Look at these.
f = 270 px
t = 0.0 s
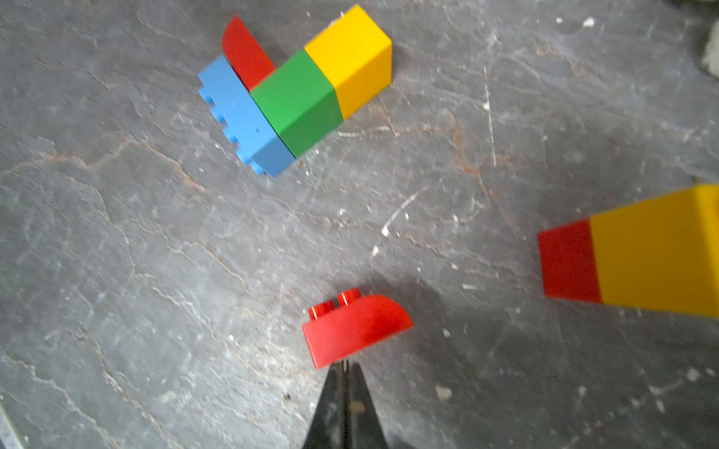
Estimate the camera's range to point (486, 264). 14.8 cm
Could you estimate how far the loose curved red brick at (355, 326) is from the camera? 12.1 cm
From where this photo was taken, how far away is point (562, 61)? 16.3 cm
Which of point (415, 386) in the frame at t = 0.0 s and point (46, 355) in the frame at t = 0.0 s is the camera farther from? point (46, 355) in the frame at t = 0.0 s
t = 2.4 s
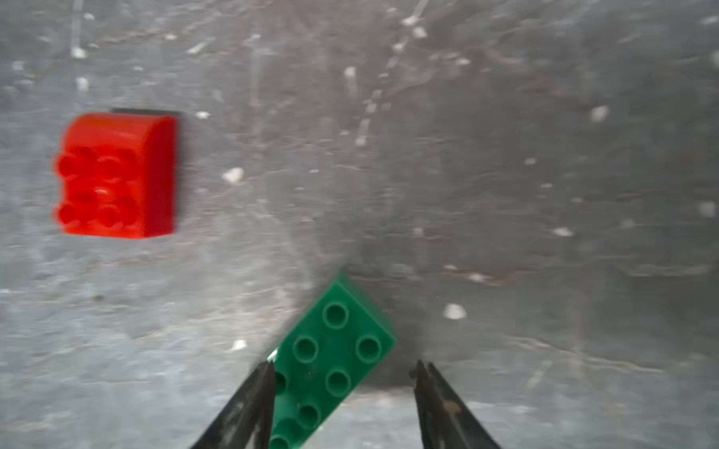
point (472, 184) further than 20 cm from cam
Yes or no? no
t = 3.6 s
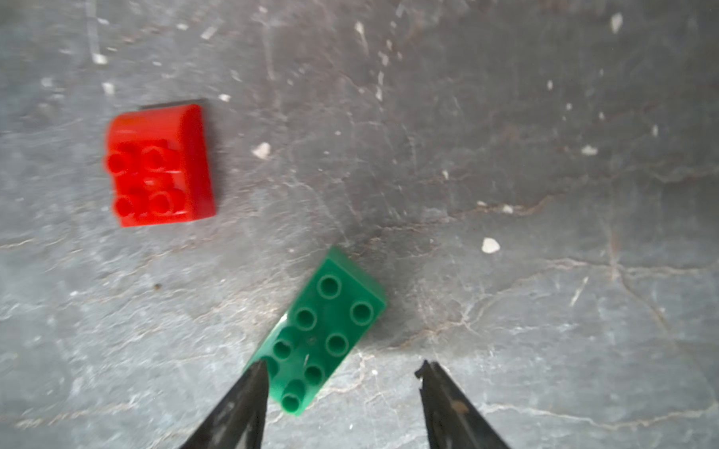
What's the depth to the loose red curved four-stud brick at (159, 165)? 10.3 cm
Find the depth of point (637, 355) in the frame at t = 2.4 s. 12.0 cm
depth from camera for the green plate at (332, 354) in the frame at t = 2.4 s 9.7 cm
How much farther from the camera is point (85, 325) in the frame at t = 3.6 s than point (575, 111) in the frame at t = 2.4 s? 2.0 cm
